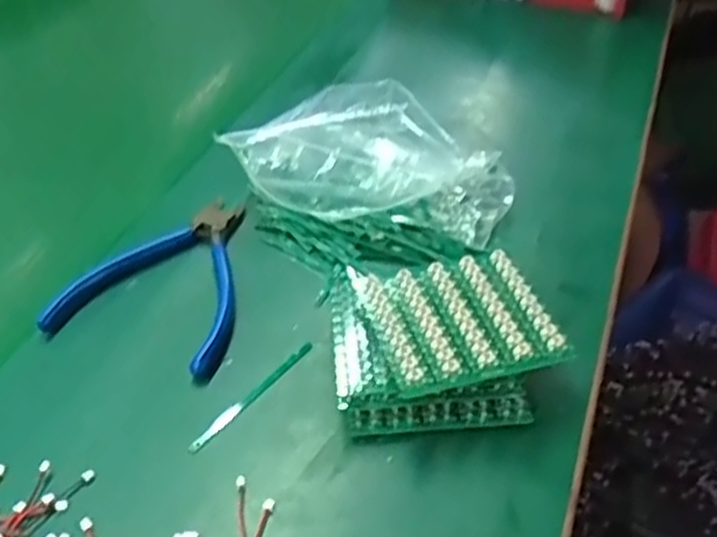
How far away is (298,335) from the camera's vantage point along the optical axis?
0.43m

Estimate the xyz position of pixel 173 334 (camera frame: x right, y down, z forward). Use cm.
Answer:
(-10.3, 3.7, 43.7)

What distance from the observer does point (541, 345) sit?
1.240 ft

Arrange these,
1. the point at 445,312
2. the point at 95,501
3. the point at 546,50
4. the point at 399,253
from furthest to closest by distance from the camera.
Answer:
the point at 546,50, the point at 399,253, the point at 445,312, the point at 95,501

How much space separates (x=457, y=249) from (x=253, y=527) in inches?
8.24

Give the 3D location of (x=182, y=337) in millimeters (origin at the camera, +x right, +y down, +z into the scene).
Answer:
(-97, 38, 433)

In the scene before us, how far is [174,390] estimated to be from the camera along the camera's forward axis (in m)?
0.41

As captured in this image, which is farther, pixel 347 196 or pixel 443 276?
pixel 347 196

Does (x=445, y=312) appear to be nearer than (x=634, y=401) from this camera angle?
Yes

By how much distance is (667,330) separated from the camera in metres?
0.98

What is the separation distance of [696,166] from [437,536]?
0.85 meters

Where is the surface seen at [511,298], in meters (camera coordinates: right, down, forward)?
(0.078, 0.015, 0.400)

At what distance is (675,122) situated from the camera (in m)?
0.95

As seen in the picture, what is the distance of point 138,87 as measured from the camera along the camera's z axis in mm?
1177

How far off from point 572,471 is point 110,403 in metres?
0.23

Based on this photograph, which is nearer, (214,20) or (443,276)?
(443,276)

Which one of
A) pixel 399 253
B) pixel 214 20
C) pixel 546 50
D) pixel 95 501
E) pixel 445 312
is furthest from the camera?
pixel 214 20

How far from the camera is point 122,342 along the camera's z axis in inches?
17.11

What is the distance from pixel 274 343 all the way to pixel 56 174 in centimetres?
77.6

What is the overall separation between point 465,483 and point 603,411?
1.752 ft

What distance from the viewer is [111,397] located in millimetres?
404

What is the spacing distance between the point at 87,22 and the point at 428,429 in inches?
36.96

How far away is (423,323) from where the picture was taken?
38.6cm
